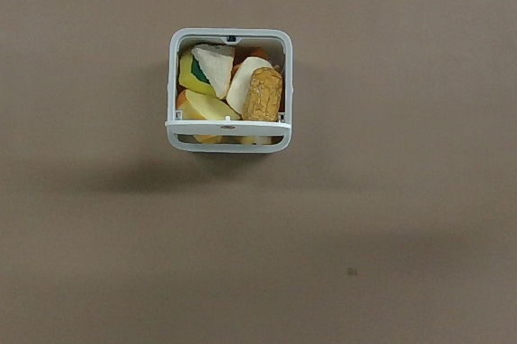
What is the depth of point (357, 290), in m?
0.850
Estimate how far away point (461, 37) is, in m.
0.895
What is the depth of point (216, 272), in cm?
85.2
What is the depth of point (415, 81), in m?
0.889
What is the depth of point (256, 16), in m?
0.897
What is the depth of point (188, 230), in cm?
85.3
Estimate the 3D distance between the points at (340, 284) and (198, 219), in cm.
21.4
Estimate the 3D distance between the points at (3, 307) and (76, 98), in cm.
29.9
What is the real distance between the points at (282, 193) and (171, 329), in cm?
23.7
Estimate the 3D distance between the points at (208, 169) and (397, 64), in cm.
31.0
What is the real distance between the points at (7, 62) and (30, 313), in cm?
34.9
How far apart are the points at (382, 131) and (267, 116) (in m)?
0.212
